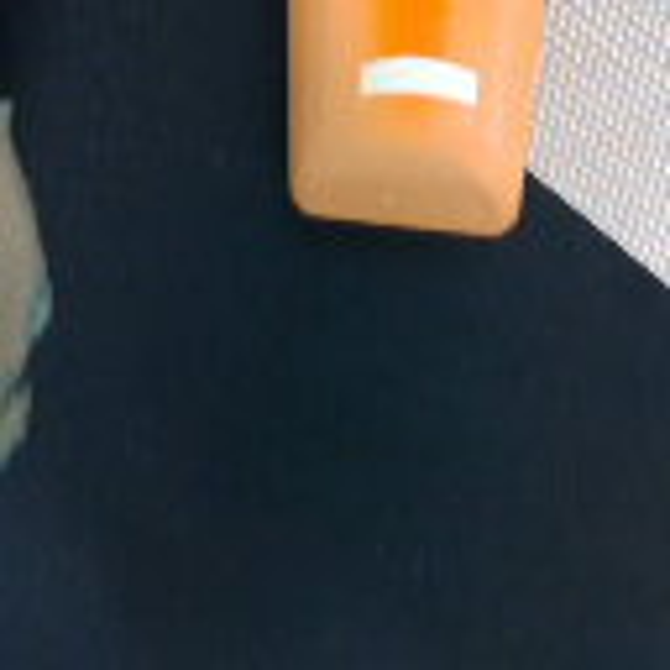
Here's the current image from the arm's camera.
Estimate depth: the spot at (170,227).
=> 6 inches
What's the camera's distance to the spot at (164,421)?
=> 6 inches
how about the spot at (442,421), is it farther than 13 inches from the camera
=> No
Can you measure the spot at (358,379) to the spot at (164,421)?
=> 2 inches
